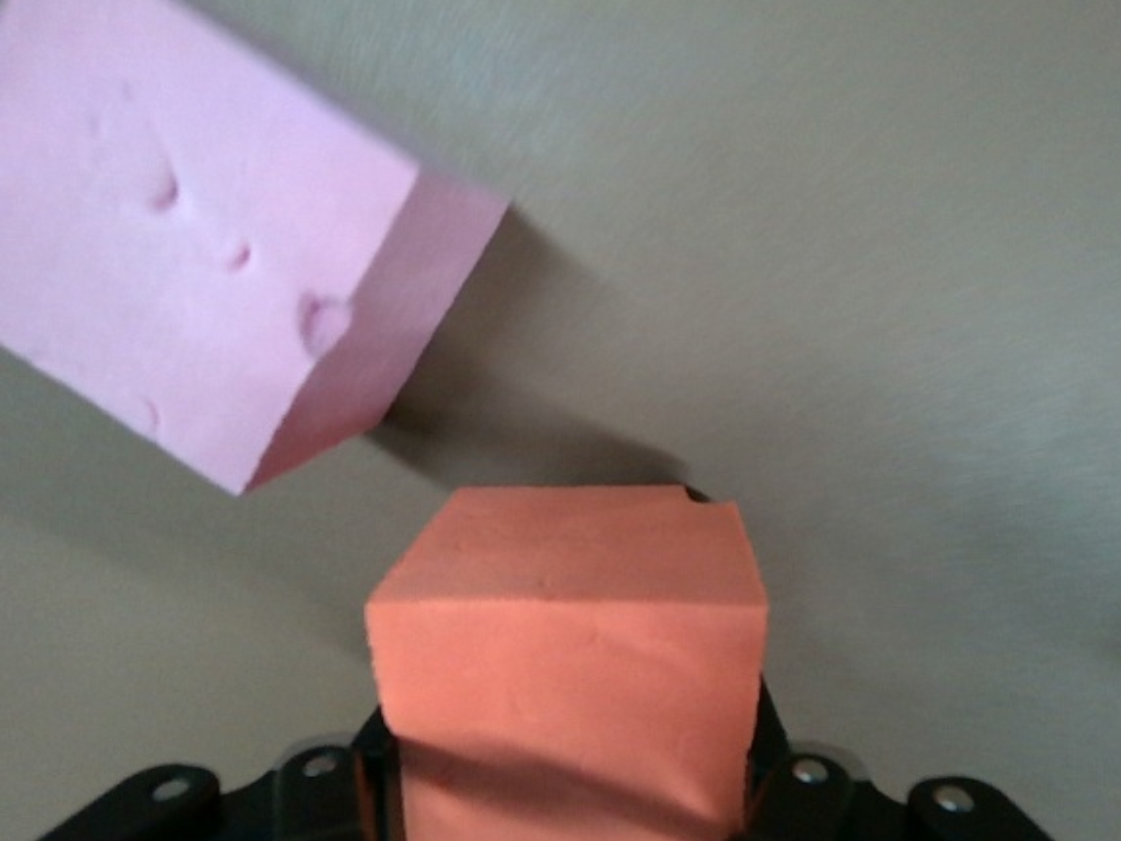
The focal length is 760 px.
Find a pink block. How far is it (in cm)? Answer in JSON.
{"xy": [196, 212], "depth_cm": 11.2}
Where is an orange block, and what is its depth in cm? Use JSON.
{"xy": [568, 693], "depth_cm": 12.1}
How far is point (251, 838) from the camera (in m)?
0.104
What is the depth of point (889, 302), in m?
0.168
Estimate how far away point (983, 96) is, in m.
0.157
